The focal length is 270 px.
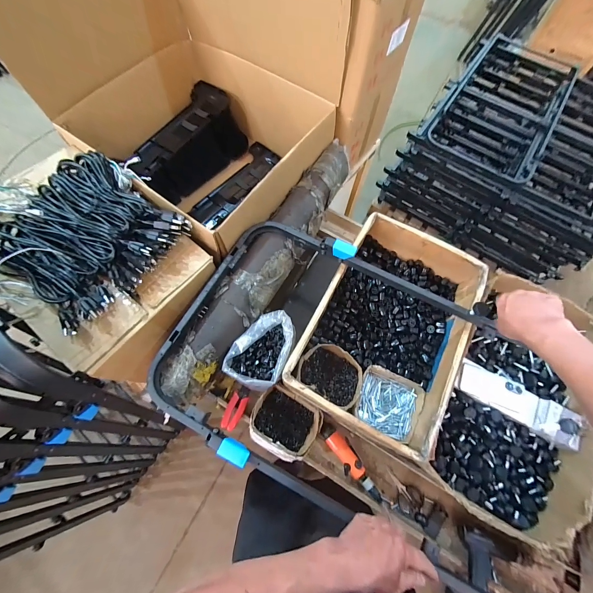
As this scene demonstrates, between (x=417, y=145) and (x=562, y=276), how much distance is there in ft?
3.259

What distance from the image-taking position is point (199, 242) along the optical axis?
0.646 metres

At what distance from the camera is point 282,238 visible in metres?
0.700

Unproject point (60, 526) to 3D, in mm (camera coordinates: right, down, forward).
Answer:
(-682, 667, 797)

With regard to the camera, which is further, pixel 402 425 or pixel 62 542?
pixel 62 542

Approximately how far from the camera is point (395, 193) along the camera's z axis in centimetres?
161.5

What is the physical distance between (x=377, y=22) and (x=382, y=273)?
0.556 m

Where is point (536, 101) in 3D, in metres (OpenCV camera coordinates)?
(1.578, -1.280, 1.726)

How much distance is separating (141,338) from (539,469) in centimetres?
96.1

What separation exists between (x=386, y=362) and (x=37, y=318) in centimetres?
80.3

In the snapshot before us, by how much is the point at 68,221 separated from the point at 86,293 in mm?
169

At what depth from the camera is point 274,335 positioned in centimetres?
67.1

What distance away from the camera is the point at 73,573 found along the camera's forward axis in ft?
3.712

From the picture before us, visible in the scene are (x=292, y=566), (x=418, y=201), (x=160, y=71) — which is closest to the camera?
(x=292, y=566)

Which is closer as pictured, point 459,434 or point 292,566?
point 292,566

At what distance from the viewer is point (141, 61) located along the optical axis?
0.815 meters

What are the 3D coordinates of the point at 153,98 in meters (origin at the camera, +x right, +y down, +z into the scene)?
(-0.461, -0.639, 0.878)

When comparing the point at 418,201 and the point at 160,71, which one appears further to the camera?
the point at 418,201

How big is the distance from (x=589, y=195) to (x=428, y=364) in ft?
5.560

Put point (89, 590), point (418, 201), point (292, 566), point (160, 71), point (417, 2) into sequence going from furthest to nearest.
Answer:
1. point (418, 201)
2. point (89, 590)
3. point (160, 71)
4. point (417, 2)
5. point (292, 566)

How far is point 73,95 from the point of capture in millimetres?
722

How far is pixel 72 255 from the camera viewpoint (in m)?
0.592

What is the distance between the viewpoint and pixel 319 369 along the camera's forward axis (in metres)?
0.721
